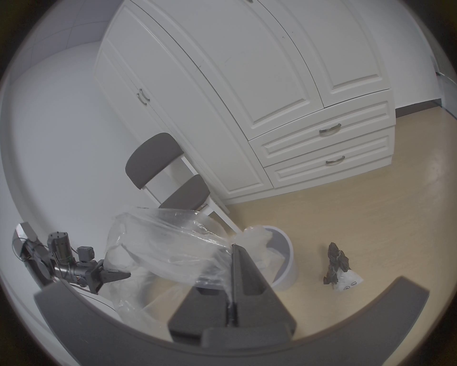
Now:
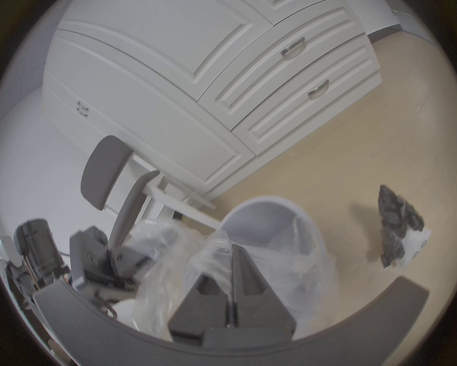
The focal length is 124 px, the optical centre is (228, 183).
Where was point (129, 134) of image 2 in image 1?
[183, 138]
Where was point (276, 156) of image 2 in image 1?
[288, 192]
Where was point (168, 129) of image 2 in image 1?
[218, 149]
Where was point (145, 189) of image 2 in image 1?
[206, 199]
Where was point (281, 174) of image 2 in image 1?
[287, 208]
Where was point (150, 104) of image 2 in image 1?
[212, 126]
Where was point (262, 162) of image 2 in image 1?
[276, 193]
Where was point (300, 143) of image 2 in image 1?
[307, 190]
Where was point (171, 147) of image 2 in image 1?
[214, 161]
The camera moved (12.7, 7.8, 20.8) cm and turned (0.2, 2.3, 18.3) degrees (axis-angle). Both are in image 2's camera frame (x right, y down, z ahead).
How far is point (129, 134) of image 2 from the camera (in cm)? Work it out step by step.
In image 1: (183, 138)
Lens distortion: too large to triangulate
Depth ≈ 51.6 cm
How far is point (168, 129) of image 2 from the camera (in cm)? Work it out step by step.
In image 1: (218, 149)
Lens distortion: too large to triangulate
Depth ≈ 50.9 cm
